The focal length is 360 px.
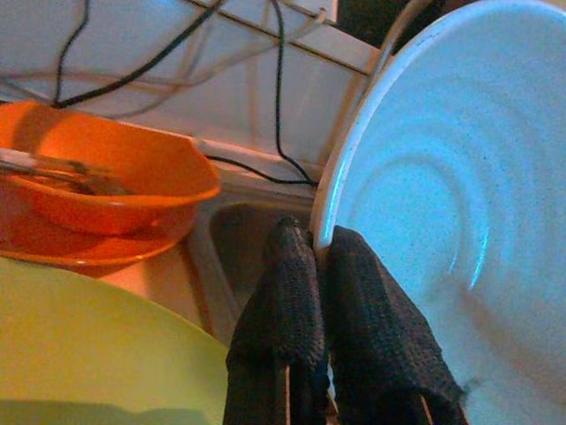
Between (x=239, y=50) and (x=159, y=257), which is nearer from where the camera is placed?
(x=159, y=257)

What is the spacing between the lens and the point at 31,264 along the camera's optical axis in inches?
8.50

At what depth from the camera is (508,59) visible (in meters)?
0.121

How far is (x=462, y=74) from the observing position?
0.122m

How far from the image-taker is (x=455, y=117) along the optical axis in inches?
5.38

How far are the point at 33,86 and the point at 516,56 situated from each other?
0.444 meters

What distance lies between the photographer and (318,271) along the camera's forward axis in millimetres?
82

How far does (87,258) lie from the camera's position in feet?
0.782

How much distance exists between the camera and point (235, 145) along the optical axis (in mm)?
534

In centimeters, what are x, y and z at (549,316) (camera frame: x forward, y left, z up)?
(15.7, -11.5, -4.4)

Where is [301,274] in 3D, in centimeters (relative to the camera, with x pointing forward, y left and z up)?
(7.0, -0.3, -1.2)

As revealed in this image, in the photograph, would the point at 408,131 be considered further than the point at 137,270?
No

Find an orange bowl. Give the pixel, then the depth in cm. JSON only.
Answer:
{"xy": [106, 177], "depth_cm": 33.6}

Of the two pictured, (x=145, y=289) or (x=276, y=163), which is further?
(x=276, y=163)

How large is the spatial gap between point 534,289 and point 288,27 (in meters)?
0.412

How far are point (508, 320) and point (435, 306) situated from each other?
0.036 metres

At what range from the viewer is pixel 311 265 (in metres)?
0.074

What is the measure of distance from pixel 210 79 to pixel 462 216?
0.401 metres
